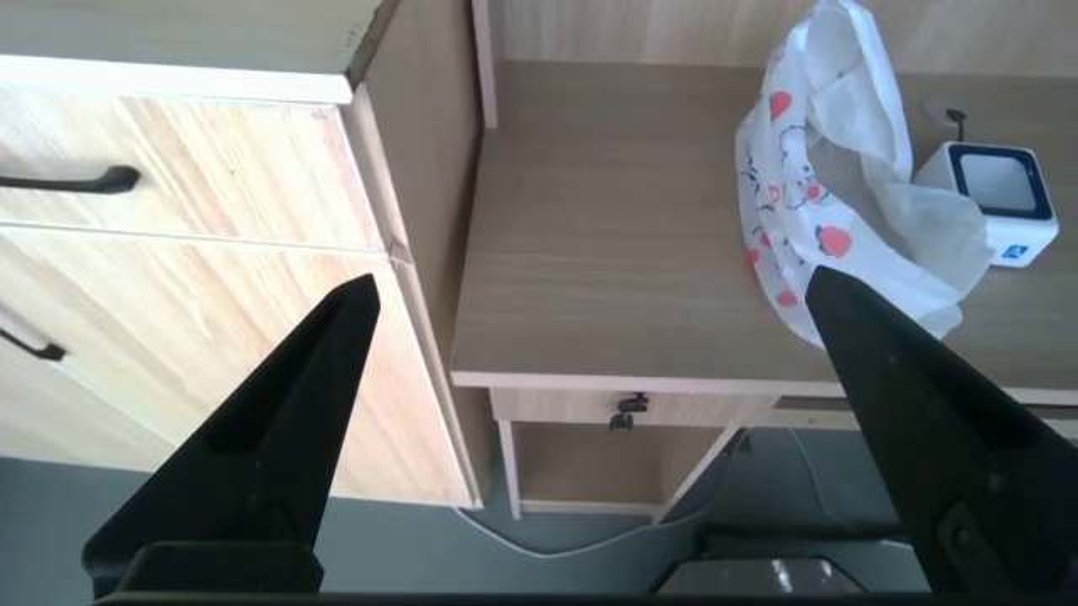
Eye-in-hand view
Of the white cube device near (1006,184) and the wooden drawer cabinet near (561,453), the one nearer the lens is the white cube device.
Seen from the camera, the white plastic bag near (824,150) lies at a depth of 63.1 centimeters.
